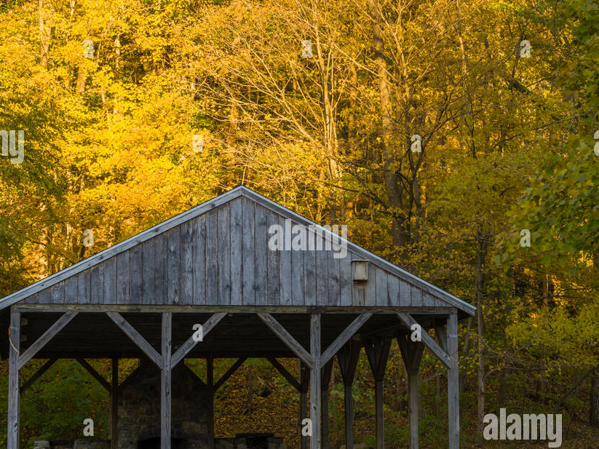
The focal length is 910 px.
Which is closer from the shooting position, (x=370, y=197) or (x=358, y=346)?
(x=358, y=346)

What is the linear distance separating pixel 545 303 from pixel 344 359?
8.75 metres

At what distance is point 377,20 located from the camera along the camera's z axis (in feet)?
90.6

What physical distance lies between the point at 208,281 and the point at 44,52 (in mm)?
15510

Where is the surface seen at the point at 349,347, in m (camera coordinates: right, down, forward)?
(1.06, 2.59, 19.16)

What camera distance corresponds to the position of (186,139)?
26.3 m

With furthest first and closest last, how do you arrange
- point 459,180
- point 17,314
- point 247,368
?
point 247,368, point 459,180, point 17,314

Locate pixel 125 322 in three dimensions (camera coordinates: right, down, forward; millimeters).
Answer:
(-2574, 1444, 13490)

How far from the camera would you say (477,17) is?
26.9 m

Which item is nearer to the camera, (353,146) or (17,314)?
(17,314)

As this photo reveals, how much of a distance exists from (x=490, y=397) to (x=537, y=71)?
10071 mm

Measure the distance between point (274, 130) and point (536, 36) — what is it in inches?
323

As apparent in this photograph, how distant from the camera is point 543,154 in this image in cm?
1115

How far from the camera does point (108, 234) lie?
972 inches

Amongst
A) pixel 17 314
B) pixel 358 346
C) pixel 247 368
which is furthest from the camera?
pixel 247 368

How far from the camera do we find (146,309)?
13.8 metres

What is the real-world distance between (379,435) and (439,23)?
13620 millimetres

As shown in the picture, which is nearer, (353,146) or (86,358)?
(86,358)

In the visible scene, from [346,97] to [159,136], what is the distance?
647 centimetres

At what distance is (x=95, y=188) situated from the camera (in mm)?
24572

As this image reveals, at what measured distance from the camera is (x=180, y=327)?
17.2 meters

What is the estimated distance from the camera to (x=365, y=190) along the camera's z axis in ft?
88.9

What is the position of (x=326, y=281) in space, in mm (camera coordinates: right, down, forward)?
(428, 902, 14485)
